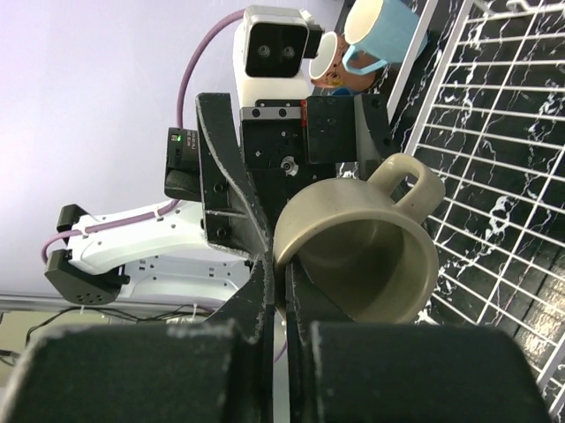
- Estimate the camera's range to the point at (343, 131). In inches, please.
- 10.2 in or so.
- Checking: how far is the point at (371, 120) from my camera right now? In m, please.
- 0.246 m, roughly.
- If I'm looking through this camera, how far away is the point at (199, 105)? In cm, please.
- Estimated at 21.3 cm.
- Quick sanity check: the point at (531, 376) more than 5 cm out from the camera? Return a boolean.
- False
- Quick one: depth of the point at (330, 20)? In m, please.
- I'd estimate 0.798 m.
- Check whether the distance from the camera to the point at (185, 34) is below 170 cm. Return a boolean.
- True
